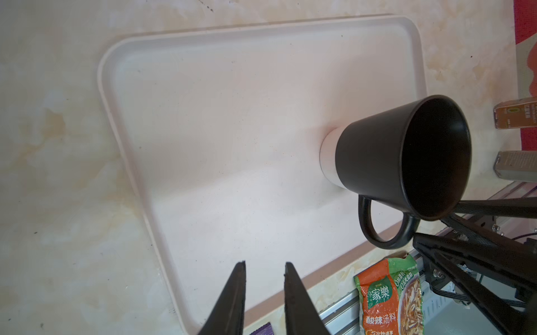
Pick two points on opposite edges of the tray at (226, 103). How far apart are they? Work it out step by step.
Physical size ≈ 26.7 cm
Edge pixels: (246, 26), (329, 261)
Apparent size = √((329 - 246)² + (261 - 26)²) = 249 px
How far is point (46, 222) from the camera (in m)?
0.145
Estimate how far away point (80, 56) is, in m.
0.148
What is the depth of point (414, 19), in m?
0.271
